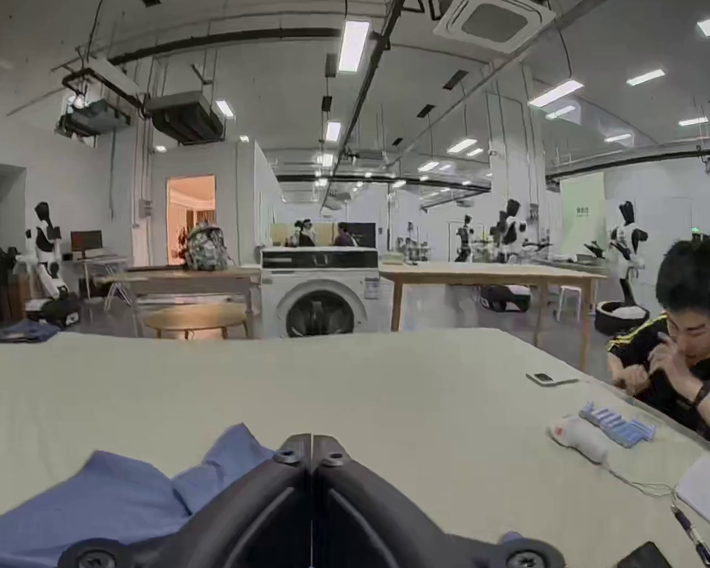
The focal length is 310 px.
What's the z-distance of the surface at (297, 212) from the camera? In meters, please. around 7.98 meters
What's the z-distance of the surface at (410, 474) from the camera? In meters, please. around 0.39 meters
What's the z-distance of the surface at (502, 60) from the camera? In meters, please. around 5.18 meters
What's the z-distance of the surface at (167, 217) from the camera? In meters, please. around 5.65 meters
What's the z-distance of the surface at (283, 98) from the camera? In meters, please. around 7.13 meters
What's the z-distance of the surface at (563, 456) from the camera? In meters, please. around 0.39 meters
